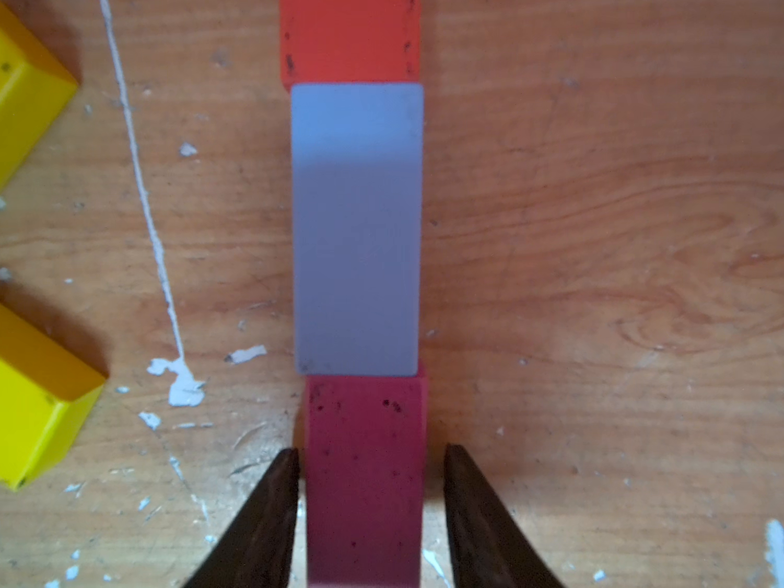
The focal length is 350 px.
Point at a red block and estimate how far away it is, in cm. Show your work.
Position in the image: (349, 20)
Endpoints: (280, 25), (420, 25)
Apparent size = 420 - 280 = 140 px
True size ~ 2.9 cm
Depth = focal length * true size / apparent size = 350 * 2.9 / 140 = 7.2 cm
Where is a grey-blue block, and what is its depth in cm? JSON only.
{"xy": [357, 226], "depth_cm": 7.9}
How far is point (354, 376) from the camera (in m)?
0.082
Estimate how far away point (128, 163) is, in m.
0.094
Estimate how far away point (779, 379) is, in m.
0.093
